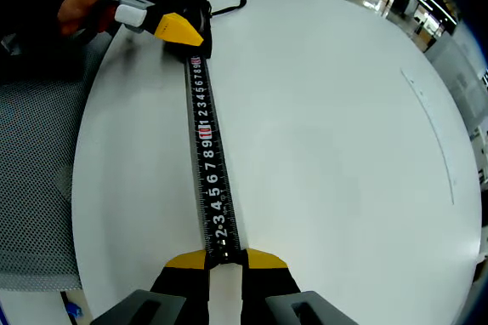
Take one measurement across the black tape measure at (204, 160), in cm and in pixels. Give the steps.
Actual size ≈ 2.3 cm
Opposite edges: (193, 163), (223, 157)
Size in pixels = √((223 − 193)² + (163 − 157)²) = 31 px
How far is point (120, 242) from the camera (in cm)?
13.3
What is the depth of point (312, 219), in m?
0.133
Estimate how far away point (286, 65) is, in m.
0.188
